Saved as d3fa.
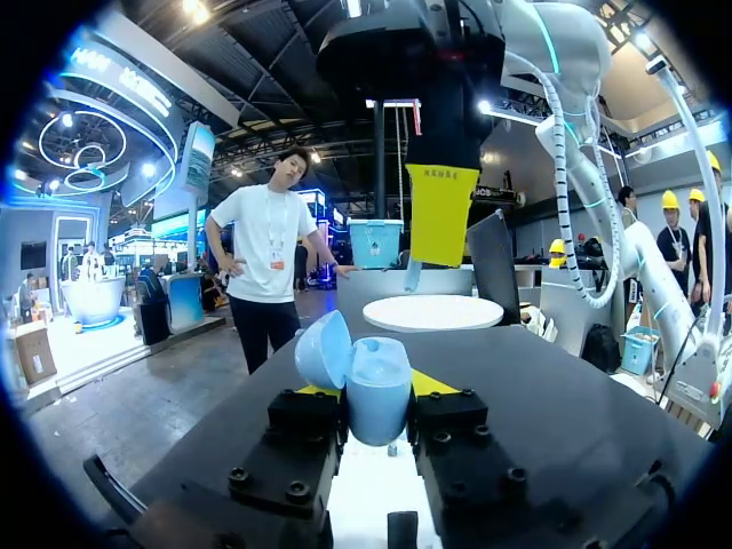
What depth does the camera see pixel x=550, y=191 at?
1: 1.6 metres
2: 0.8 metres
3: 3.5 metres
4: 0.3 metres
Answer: 3
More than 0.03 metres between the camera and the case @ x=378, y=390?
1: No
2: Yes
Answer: 2
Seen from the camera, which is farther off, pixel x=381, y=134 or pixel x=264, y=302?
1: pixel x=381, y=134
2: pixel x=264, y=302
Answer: 1
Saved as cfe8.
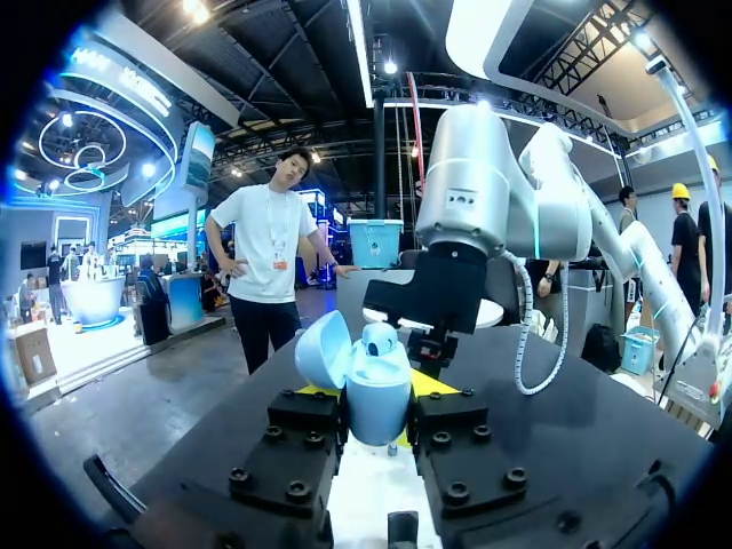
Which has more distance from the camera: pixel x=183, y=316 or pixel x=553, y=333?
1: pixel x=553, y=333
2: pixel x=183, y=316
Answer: 2
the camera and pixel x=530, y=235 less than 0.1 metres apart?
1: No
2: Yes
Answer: 1
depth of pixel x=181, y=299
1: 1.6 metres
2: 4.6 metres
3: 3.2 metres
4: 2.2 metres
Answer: 4
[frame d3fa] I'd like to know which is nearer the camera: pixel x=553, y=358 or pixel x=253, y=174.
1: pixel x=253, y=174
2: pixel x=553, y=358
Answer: 2
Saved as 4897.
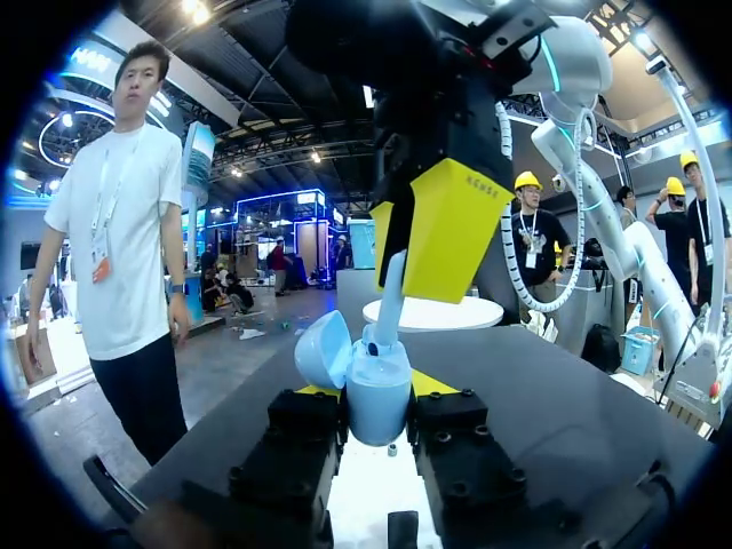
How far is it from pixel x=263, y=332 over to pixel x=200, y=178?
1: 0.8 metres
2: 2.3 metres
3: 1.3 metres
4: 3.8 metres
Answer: 2
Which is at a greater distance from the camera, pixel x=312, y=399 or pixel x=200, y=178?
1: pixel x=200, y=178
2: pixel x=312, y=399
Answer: 1
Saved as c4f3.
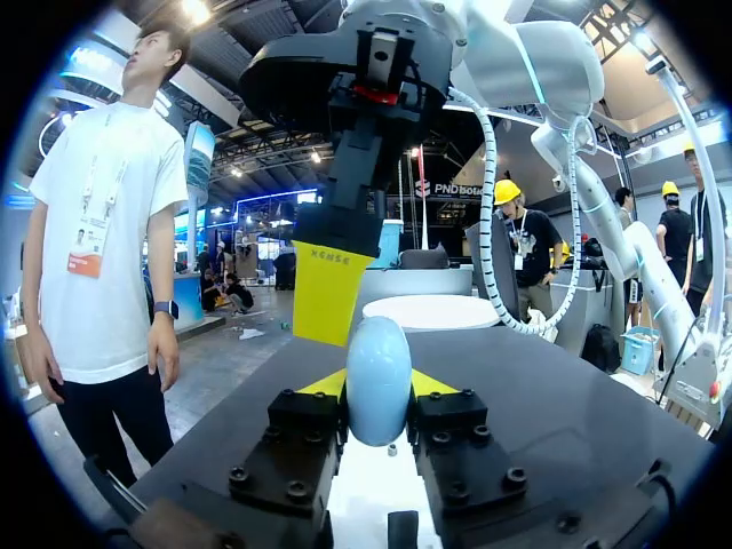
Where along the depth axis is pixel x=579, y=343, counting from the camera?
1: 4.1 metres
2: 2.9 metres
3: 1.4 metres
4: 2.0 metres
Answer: 3
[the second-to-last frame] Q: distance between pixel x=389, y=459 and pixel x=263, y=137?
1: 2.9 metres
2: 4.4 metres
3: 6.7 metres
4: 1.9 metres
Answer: 3
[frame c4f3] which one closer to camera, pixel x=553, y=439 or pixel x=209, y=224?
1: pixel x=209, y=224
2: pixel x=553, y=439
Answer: 2
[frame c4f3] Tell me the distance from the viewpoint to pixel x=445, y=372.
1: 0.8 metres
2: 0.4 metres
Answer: 2
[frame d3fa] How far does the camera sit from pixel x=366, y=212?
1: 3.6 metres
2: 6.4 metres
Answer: 2
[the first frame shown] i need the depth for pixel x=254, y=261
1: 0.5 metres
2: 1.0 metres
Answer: 2
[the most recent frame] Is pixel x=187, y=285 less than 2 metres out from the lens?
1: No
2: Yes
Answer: 1
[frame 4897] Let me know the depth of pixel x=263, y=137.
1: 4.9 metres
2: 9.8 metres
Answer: 1
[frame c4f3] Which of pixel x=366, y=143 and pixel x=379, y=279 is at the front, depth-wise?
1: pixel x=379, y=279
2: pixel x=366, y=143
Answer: 2
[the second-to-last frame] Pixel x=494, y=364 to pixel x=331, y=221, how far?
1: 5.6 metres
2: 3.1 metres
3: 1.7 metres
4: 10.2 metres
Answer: 1
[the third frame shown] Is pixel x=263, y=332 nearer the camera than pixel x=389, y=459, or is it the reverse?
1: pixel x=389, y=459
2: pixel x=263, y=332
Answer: 1
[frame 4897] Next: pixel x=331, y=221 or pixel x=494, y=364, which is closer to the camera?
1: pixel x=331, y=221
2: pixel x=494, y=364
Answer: 2
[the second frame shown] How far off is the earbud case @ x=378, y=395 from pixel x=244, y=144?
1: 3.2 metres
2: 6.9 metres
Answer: 2
